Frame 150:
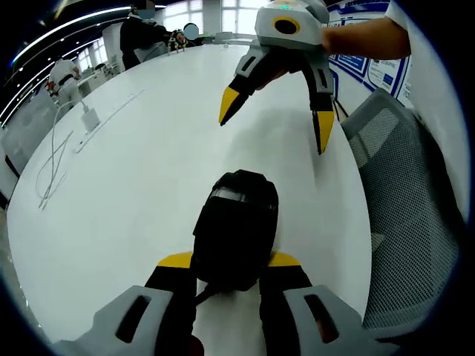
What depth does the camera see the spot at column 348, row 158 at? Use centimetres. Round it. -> 23cm
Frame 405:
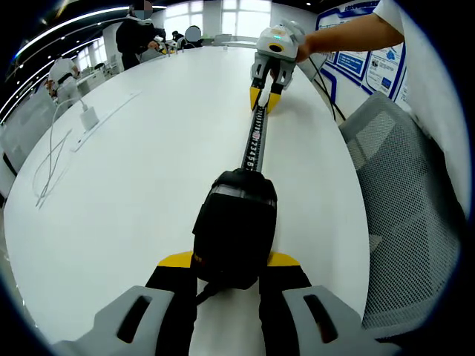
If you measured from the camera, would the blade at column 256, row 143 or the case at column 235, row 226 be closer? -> the case
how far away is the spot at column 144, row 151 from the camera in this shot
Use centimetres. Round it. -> 22cm
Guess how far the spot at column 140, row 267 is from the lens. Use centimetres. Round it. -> 12cm
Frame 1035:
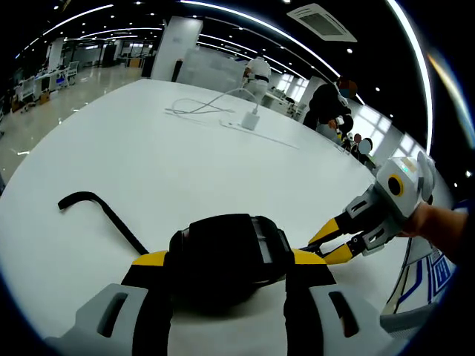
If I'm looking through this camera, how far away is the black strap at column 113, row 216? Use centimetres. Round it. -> 11cm
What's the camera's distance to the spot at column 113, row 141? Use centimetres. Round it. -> 22cm
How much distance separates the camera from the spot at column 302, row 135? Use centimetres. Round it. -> 78cm
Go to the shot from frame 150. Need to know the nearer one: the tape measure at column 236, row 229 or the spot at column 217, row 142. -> the tape measure at column 236, row 229
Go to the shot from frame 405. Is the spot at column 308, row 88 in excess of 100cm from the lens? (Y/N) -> N
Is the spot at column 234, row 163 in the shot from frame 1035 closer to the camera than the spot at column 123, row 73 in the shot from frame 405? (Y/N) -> Y
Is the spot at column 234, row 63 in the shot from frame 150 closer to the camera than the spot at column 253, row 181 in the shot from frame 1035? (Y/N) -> N
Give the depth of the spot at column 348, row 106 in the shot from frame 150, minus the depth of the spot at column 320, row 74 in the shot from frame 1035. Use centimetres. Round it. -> -236cm
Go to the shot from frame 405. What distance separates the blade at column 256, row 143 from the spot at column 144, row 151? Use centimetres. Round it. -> 18cm
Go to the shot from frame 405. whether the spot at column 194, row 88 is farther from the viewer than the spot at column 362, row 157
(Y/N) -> Y
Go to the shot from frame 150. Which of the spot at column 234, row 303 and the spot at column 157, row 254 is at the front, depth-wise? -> the spot at column 234, row 303
